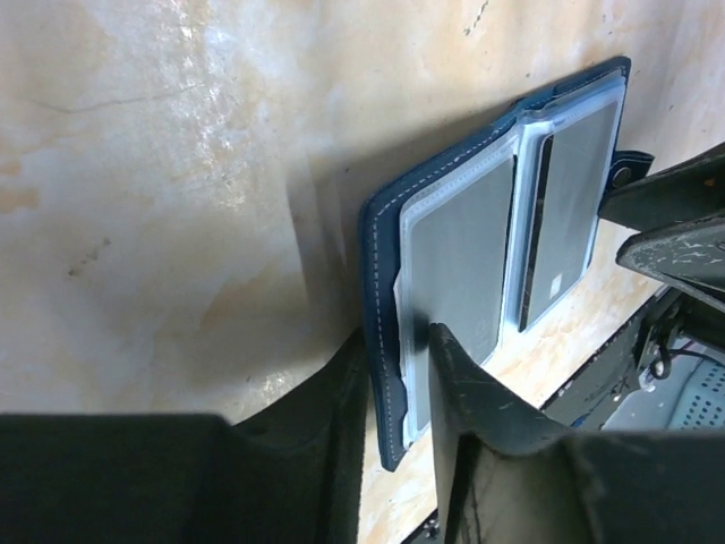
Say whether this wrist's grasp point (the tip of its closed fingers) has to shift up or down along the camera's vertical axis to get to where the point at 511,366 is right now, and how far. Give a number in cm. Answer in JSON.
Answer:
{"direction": "down", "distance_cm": 2.9}

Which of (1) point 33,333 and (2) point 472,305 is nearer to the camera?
(1) point 33,333

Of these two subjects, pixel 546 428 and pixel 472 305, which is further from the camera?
pixel 472 305

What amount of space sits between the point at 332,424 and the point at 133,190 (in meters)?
0.055

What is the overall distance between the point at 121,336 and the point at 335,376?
0.044 m

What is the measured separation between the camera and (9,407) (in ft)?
0.306

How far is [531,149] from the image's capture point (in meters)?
0.156

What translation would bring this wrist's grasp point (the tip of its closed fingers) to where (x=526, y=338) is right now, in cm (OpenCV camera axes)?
(7.1, 1.4, 9.4)

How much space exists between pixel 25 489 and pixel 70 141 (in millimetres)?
65

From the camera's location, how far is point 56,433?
0.036 metres

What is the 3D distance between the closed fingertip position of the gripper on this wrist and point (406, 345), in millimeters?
5

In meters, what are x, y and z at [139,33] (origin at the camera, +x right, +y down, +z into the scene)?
(-0.036, -0.039, 0.082)

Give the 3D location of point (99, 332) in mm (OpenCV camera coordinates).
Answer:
(-51, 12, 99)

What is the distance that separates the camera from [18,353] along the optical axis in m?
0.091

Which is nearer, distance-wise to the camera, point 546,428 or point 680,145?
point 546,428

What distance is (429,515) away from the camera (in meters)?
0.253

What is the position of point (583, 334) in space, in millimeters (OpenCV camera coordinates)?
(143, 41, 305)

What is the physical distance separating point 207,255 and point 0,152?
0.129 feet

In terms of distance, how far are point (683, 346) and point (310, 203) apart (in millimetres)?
570

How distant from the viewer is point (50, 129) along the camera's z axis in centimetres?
8.0

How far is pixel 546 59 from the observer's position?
158 millimetres

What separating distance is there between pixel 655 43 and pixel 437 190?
0.516 feet

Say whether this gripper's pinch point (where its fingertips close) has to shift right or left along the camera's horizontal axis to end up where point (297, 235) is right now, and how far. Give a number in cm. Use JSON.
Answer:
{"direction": "left", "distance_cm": 2.8}

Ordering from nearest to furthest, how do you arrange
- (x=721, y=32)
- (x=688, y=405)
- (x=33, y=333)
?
(x=33, y=333)
(x=721, y=32)
(x=688, y=405)

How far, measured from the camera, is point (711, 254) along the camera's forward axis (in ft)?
0.595

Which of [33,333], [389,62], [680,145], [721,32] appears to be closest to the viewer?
[33,333]

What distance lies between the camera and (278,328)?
129mm
